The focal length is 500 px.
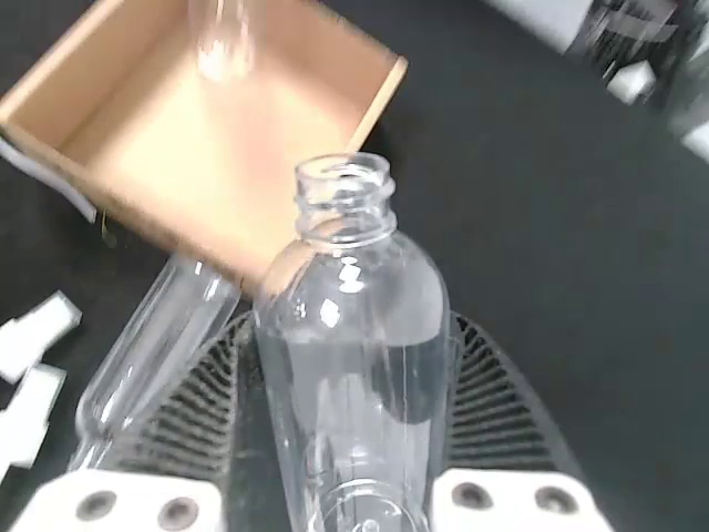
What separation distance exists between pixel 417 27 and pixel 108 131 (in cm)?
25.3

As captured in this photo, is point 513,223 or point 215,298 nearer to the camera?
point 215,298

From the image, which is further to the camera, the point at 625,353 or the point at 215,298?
the point at 625,353

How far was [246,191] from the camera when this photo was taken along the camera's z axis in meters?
0.33

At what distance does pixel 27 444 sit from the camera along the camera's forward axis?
0.25m

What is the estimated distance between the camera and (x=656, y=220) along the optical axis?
1.322ft

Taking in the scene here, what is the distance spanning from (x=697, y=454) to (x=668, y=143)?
0.837 ft

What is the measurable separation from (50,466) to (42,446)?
0.43 inches

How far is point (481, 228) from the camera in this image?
36.1 cm

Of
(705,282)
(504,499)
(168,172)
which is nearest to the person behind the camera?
(504,499)

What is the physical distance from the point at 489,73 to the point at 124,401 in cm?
35.8

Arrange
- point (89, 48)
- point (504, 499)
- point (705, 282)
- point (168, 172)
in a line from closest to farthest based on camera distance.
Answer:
point (504, 499)
point (89, 48)
point (168, 172)
point (705, 282)

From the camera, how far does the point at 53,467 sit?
254 mm

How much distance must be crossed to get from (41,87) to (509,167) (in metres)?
0.31

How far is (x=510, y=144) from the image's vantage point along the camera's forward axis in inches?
15.50

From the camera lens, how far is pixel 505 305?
0.34 m

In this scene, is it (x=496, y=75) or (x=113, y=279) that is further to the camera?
(x=496, y=75)

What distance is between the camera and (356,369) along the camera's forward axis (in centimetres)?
11.6

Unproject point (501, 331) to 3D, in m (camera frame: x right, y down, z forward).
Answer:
(0.103, 0.048, 0.337)

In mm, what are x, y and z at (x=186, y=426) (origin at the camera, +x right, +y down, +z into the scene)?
(-29, 30, 91)

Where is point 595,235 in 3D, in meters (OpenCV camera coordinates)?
(0.188, -0.019, 0.384)

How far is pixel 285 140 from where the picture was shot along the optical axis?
349 mm

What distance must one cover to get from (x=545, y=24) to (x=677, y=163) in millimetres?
165
